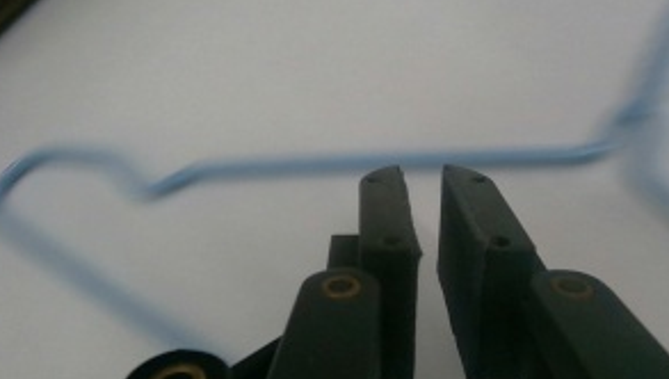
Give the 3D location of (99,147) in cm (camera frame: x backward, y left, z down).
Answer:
(-19.3, 8.7, -1.6)

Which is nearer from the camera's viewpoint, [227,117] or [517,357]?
[517,357]

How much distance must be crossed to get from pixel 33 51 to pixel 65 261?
0.098 metres

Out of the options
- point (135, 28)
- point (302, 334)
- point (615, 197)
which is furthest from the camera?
point (135, 28)

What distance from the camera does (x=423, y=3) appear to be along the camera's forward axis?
163 mm

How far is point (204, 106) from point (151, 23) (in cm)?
4.9

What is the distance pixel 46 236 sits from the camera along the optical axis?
189 mm

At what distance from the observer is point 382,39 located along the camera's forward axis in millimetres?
165

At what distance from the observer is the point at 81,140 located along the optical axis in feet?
0.645

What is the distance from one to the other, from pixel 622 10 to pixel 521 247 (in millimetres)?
110

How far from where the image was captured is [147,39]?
0.657 feet

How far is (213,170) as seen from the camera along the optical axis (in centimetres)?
17.3

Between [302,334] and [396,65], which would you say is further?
[396,65]

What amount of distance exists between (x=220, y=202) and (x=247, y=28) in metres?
0.066

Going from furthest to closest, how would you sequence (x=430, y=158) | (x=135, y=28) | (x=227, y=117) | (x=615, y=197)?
(x=135, y=28)
(x=227, y=117)
(x=430, y=158)
(x=615, y=197)

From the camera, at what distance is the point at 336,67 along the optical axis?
0.168m

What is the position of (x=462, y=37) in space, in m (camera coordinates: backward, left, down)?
(-0.155, -0.041, -0.048)

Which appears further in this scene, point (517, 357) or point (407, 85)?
point (407, 85)

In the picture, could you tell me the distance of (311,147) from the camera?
0.162 meters

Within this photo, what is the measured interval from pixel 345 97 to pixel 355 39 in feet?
0.070

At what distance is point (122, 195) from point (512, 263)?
15.1cm

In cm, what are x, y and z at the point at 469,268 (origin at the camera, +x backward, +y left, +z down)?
(-7.7, -2.1, 1.2)

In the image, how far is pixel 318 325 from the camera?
0.200ft
